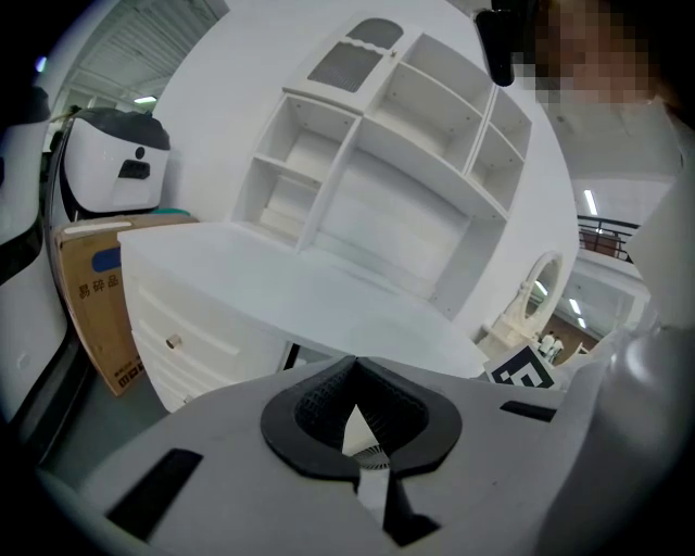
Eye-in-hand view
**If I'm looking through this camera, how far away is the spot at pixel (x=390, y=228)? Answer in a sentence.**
It's 741 millimetres away.

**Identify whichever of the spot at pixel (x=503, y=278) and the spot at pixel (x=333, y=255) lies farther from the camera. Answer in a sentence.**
My answer is the spot at pixel (x=503, y=278).

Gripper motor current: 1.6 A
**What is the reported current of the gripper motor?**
The gripper motor current is reported as 1.6 A.

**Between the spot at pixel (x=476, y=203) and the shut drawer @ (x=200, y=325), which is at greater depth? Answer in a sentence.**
The farther one is the spot at pixel (x=476, y=203).

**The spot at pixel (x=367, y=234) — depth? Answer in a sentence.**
I'd estimate 744 millimetres.

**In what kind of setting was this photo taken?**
An indoor room with white walls

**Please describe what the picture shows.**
A wide-angle view over a gripper shows a white desk with empty shelves above it, a cardboard box to the left, and a mirror with an oval frame to the right.

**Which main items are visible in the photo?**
White desk with shelves, cardboard box, oval mirror, black-and-white marker, gripper

